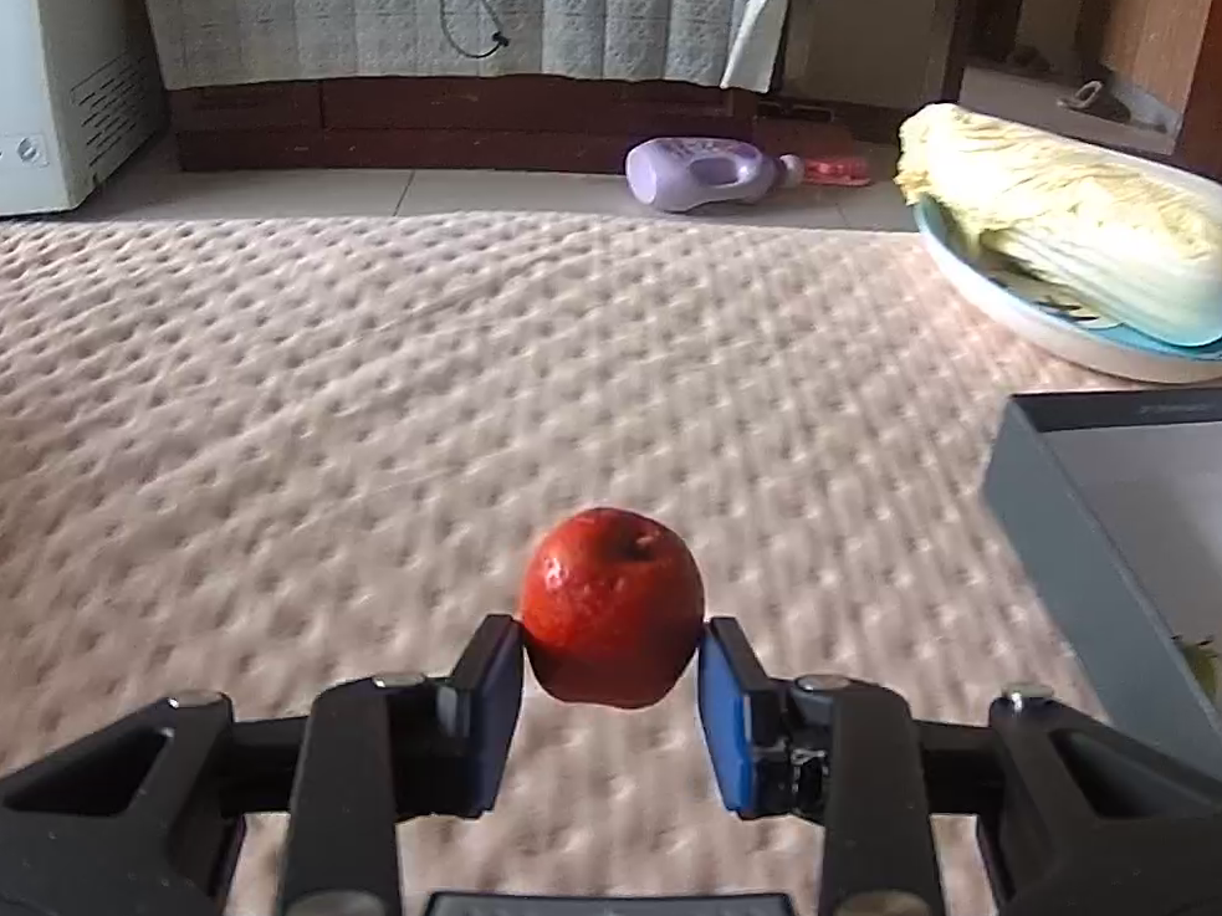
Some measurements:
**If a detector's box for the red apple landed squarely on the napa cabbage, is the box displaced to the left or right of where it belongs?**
right

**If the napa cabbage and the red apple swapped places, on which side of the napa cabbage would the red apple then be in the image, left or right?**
right

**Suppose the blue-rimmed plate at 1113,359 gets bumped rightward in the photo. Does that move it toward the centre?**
no

